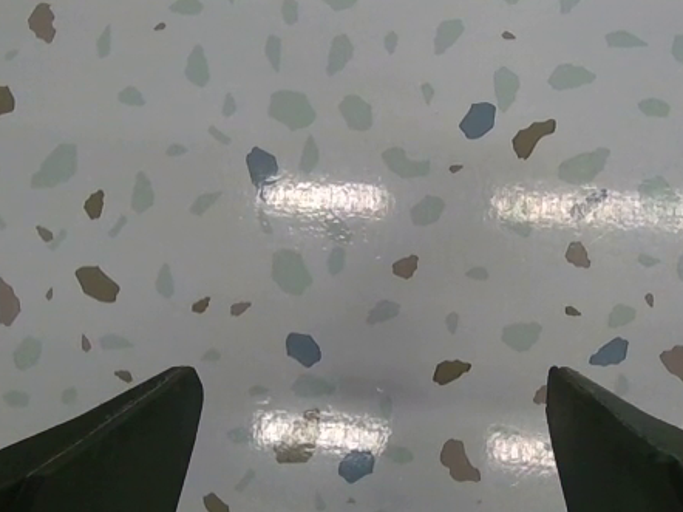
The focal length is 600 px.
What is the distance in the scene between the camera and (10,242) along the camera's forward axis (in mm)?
272

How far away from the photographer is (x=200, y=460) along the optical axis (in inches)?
9.88

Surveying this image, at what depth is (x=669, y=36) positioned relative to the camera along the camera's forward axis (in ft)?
0.723

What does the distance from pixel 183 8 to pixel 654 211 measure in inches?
8.13

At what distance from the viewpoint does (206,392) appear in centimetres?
25.1

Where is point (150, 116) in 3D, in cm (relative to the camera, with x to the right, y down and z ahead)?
(-7.8, -5.7, 26.1)

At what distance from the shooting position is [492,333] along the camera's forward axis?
22.9 centimetres

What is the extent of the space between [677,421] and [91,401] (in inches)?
9.33

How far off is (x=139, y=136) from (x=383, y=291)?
0.121m

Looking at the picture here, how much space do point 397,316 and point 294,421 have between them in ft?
0.197

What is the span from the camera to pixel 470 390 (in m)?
0.230

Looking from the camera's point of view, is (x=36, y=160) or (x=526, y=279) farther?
(x=36, y=160)

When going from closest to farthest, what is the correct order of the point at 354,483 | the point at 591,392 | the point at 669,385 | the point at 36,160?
1. the point at 591,392
2. the point at 669,385
3. the point at 354,483
4. the point at 36,160

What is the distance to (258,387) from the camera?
9.73 inches

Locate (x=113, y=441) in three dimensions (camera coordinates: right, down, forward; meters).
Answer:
(-0.039, 0.032, 0.106)

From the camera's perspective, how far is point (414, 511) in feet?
0.763

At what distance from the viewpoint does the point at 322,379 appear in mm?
242

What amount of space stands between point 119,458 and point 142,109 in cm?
18.7

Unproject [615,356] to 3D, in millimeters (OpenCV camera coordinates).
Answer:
(105, 38, 220)

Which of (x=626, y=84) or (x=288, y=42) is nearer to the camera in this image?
(x=626, y=84)

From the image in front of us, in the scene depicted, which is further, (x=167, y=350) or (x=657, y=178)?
(x=167, y=350)

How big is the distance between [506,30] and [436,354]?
13.0 cm

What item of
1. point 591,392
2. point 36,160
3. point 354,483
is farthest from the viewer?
point 36,160
